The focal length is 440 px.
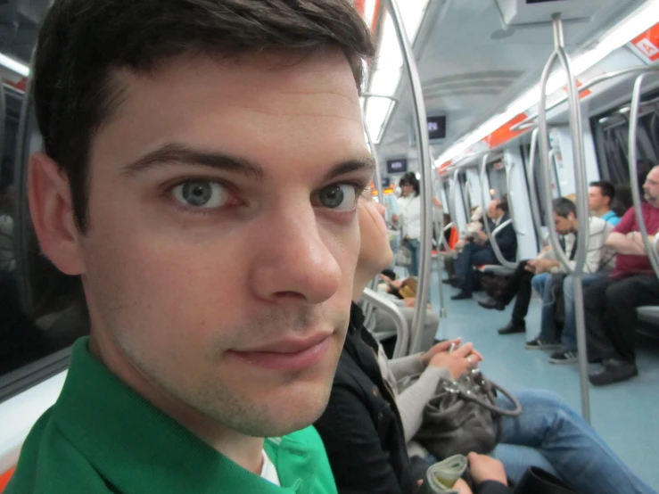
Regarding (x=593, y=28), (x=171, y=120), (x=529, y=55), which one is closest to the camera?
(x=171, y=120)

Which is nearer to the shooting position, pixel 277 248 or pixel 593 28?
pixel 277 248

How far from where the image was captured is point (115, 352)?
20.5 inches

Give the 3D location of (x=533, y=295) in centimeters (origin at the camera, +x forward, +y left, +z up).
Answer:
(593, -272, -65)

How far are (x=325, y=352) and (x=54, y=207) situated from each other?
36 cm

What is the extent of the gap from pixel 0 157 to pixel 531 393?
1777 millimetres

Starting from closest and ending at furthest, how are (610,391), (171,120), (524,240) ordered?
(171,120) < (610,391) < (524,240)

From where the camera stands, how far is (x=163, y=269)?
441mm

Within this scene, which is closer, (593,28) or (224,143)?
(224,143)

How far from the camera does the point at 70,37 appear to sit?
0.47 metres

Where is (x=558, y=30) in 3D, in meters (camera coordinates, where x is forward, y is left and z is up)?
(1.70, -0.88, 0.83)

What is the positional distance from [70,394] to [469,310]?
5381 mm

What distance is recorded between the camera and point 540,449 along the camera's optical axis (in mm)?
1523

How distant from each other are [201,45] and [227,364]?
32 centimetres

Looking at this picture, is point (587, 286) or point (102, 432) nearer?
point (102, 432)

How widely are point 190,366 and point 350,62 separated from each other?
0.42 meters

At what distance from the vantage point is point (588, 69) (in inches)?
166

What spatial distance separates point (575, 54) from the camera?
4039mm

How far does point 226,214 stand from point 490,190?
899 cm

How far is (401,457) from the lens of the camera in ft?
3.63

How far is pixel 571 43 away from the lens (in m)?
3.68

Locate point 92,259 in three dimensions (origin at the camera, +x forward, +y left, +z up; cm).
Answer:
(48, 26, -1)

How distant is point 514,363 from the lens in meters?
3.45
